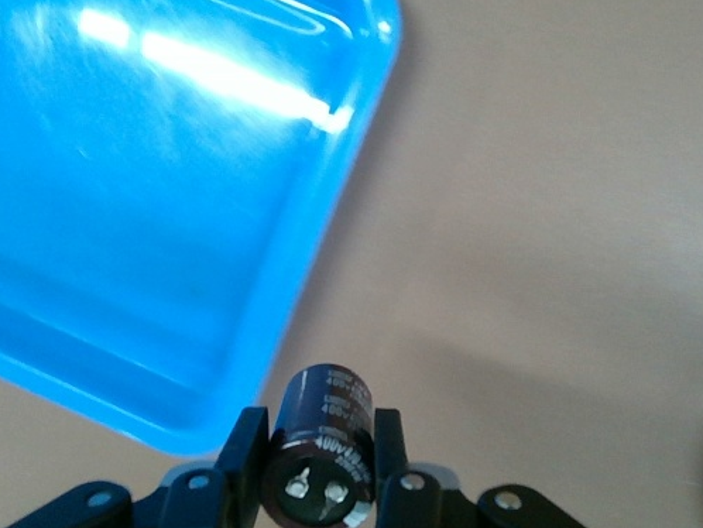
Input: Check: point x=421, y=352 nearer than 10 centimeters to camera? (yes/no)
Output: no
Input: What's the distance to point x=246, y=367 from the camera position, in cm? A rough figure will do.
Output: 28 centimeters
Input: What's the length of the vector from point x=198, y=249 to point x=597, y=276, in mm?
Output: 210 millimeters
